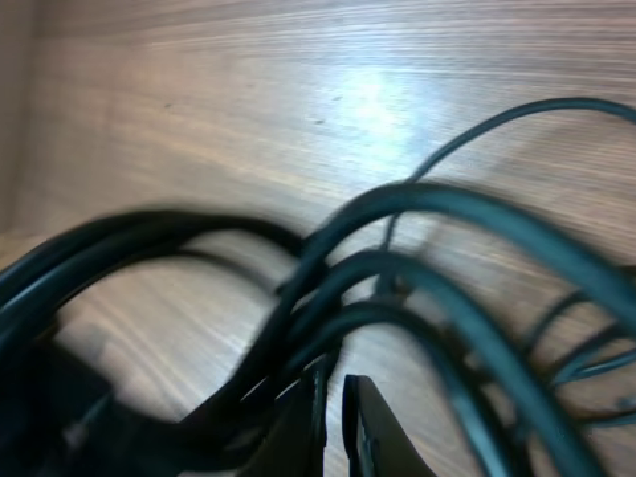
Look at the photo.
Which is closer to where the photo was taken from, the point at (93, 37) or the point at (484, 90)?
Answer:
the point at (484, 90)
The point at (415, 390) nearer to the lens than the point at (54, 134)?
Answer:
yes
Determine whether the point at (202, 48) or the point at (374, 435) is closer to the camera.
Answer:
the point at (374, 435)
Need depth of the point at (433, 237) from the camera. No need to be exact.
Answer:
27 centimeters
